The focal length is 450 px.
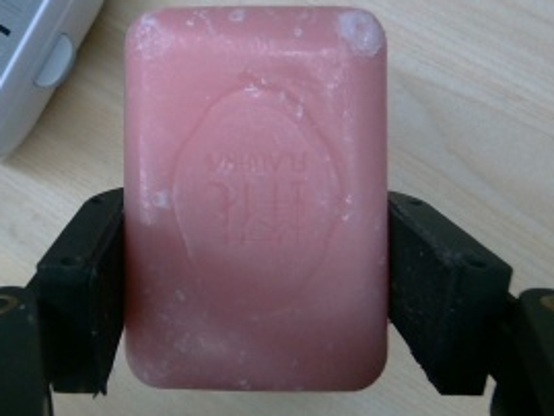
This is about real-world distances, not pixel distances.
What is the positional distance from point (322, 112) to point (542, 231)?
0.140m

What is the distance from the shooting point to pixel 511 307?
75 millimetres

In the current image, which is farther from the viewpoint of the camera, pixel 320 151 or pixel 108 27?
pixel 108 27

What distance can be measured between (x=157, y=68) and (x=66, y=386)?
2.25 inches

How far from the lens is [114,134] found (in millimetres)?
185

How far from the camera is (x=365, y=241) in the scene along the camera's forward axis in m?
0.086

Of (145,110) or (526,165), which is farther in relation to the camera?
(526,165)

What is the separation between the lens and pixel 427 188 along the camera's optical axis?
0.184 meters

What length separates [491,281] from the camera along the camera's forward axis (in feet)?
0.239

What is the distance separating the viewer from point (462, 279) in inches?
2.87

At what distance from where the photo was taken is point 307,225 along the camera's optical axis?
0.084 meters

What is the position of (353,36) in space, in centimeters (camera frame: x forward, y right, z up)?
(8.1, 1.3, 3.1)

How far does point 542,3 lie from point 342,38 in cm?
14.1

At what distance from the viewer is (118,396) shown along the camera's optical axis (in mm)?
190

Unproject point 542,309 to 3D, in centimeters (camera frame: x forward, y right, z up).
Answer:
(7.1, 3.8, -1.5)

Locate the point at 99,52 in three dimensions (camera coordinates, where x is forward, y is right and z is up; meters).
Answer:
(0.184, -0.077, 0.068)

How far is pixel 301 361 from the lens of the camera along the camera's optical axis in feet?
0.284

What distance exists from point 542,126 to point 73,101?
18.9 centimetres

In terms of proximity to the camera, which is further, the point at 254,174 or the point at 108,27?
the point at 108,27

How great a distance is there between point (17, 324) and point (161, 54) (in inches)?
2.00

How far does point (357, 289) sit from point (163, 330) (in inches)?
1.46
